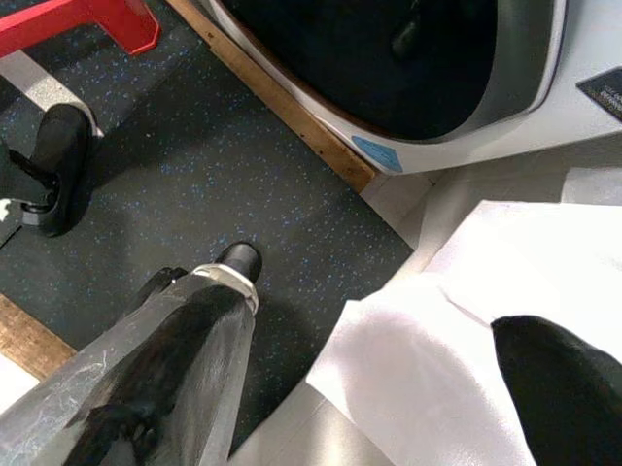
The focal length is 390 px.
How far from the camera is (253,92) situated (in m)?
0.59

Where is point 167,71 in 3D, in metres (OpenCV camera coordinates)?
(-0.210, -0.235, 0.573)

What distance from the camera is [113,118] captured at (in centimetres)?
57.1

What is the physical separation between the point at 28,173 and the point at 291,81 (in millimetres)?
364

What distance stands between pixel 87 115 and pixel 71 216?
15.0 cm

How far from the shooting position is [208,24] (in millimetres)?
596

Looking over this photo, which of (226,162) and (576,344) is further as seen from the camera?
(226,162)

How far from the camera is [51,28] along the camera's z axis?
0.47m

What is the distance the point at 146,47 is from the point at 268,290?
40.1 cm

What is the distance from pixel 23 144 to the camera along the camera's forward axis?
55.5 cm

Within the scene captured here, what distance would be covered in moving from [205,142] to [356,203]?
249 millimetres

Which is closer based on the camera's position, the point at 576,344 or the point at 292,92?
the point at 576,344

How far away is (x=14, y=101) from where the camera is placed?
551 mm

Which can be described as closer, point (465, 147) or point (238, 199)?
point (465, 147)

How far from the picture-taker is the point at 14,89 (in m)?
0.55

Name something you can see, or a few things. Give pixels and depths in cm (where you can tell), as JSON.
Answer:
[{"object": "dark speckled floor", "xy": [194, 184], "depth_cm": 59.2}, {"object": "white sheet", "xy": [466, 320]}]

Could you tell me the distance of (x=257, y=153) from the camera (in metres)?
0.60

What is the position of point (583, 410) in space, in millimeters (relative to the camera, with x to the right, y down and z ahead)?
(48, 32, 69)
